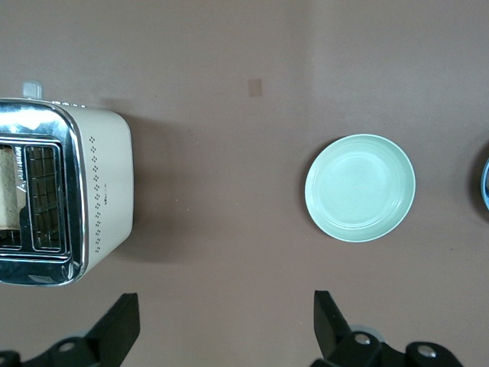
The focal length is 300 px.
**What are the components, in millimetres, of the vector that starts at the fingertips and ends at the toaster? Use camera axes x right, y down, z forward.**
(-217, -75, 207)

